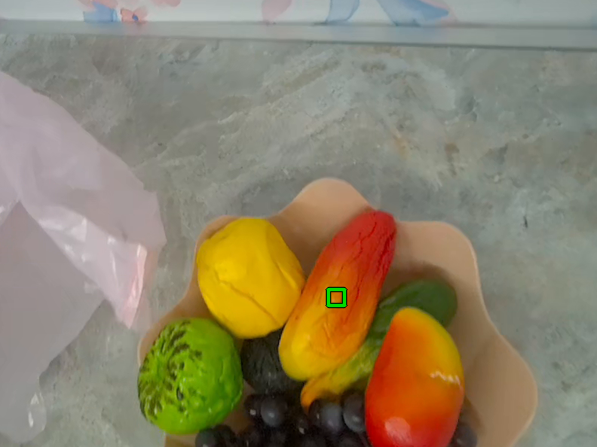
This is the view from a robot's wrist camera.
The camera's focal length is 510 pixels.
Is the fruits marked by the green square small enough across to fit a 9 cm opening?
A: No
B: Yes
B
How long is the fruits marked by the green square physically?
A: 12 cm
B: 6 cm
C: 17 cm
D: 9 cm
A
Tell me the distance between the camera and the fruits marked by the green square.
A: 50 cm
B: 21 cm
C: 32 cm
C
